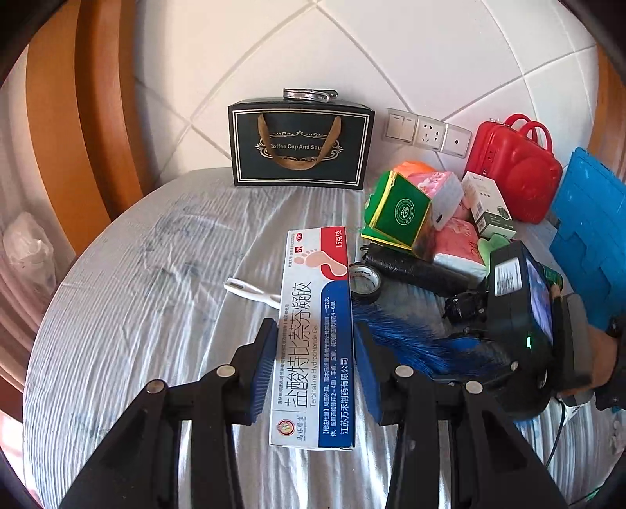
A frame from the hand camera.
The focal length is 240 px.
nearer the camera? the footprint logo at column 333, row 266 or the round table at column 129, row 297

footprint logo

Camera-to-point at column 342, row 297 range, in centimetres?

12.2

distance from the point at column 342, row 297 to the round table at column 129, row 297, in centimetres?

29.2

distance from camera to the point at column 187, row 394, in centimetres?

6.6

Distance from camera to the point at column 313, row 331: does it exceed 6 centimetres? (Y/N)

Y

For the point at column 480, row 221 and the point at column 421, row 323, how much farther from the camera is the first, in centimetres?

7.3

